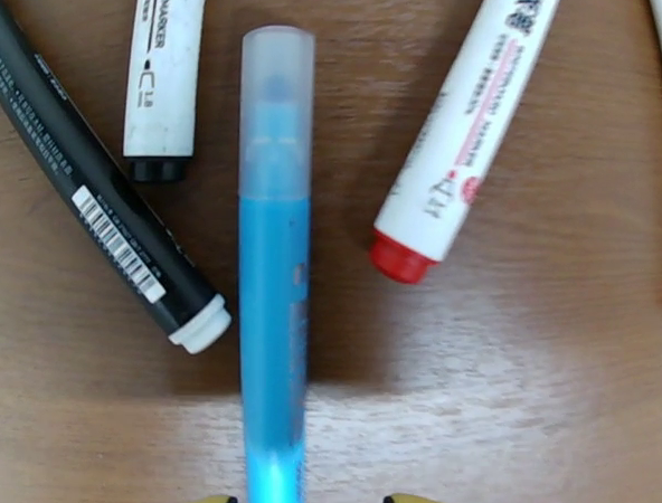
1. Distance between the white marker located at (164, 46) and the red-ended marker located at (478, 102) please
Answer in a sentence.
They're about 6.5 cm apart.
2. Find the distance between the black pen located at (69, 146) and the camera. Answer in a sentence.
The camera is 8.7 cm from the black pen located at (69, 146).
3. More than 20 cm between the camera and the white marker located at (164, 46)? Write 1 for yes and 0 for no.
0
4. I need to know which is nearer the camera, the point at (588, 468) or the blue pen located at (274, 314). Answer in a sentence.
That would be the blue pen located at (274, 314).
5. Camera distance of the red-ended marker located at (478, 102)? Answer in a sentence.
It's roughly 9.0 cm from the lens.
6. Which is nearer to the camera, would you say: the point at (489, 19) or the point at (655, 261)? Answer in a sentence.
The point at (489, 19) is in front.
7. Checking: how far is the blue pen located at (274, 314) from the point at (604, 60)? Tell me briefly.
11.0 cm or so.
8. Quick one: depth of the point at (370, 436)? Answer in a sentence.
It's about 12.0 cm away.
